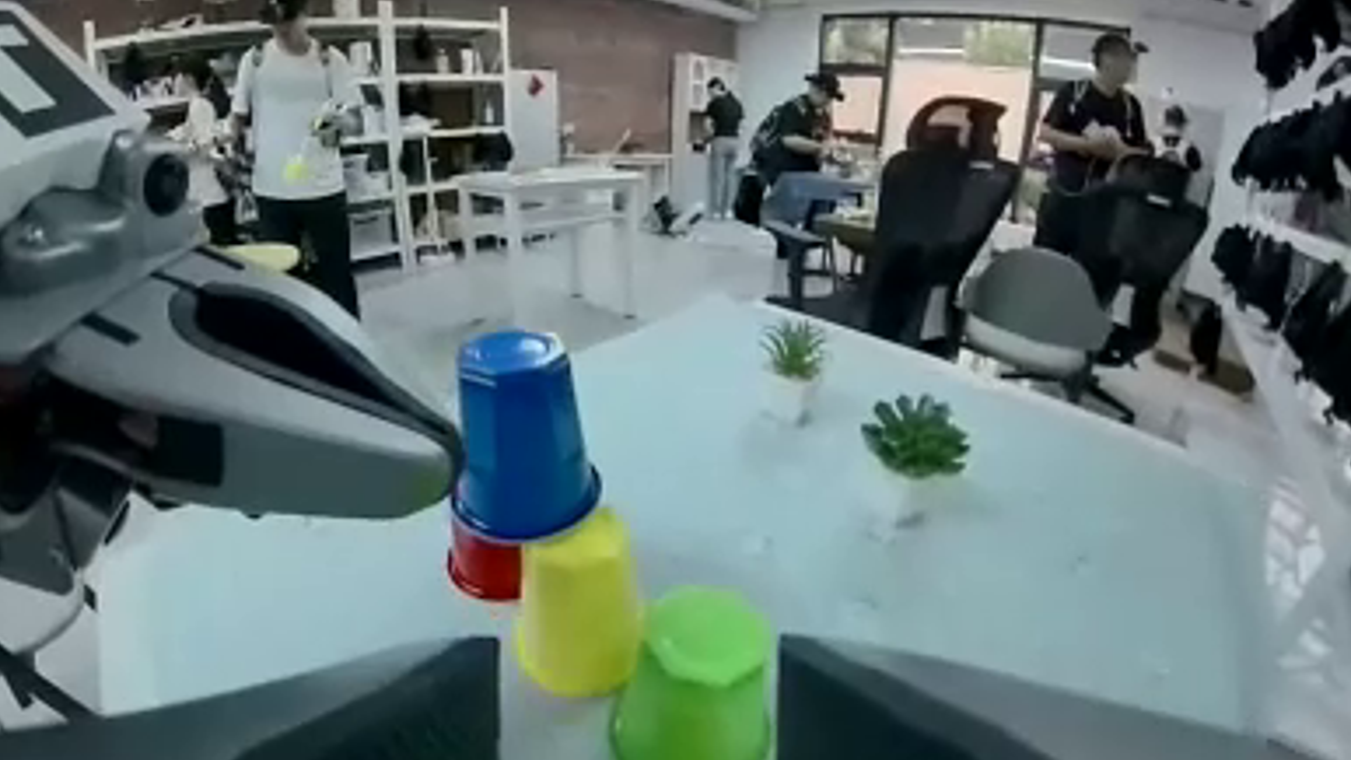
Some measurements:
Query: Say the depth of the green cup at (694, 702).
A. 4.5 cm
B. 32.8 cm
C. 8.7 cm
D. 16.9 cm
Result: D.
Query: Could you work out the distance between the bright yellow plastic cup at (579, 635) and the green cup at (694, 702)?
A. 7.4 cm
B. 4.2 cm
Result: A.
Query: the bright yellow plastic cup at (579, 635) how wide
A. 9.7 cm
B. 18.0 cm
C. 33.2 cm
D. 5.3 cm
Result: D.
Query: Say the depth of the blue cup at (533, 485).
A. 22.0 cm
B. 43.8 cm
Result: A.
